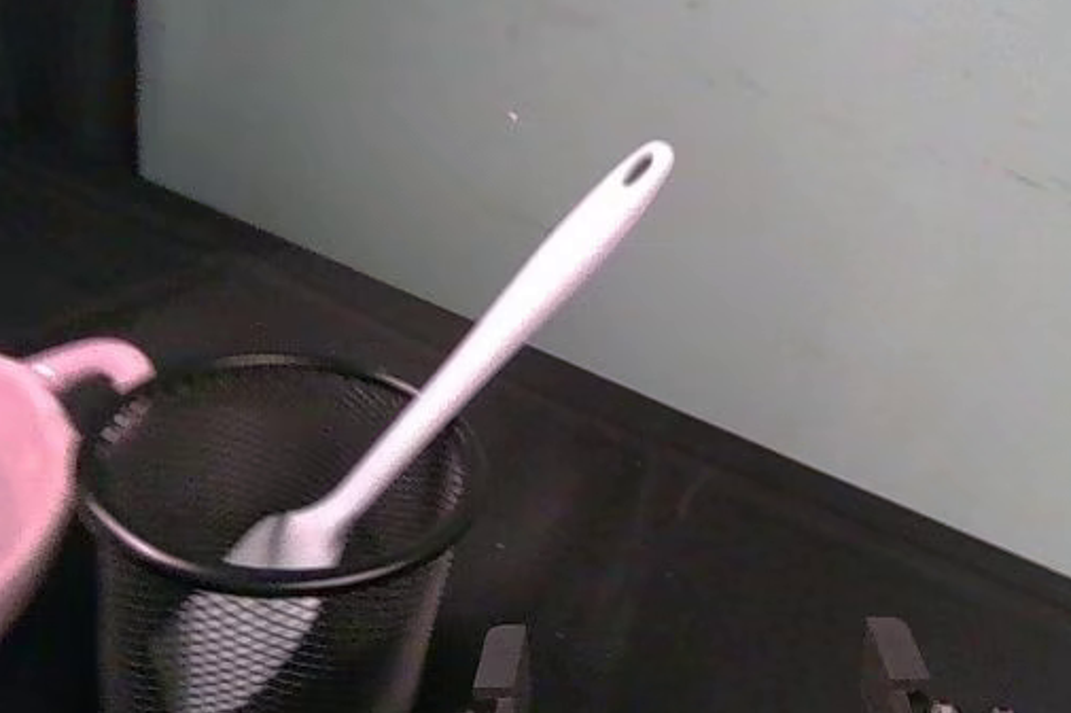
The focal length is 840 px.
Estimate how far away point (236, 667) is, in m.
0.179
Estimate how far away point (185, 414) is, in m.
0.225
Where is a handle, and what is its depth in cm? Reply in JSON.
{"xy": [609, 211], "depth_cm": 22.0}
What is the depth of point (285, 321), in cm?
42.1
